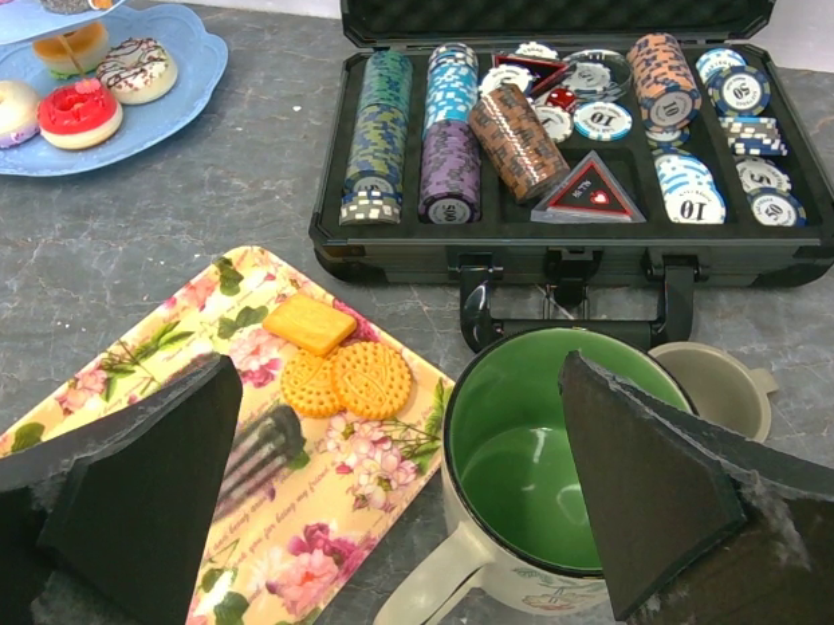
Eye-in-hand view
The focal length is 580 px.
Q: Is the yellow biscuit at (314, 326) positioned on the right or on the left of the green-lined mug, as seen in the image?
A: left
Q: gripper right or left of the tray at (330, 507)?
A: right
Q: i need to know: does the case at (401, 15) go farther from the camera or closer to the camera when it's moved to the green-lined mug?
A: closer
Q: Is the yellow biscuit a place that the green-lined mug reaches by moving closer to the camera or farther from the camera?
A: farther
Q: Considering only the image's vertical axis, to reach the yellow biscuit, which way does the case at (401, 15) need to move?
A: down
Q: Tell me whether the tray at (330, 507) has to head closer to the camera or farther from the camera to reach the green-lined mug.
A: closer
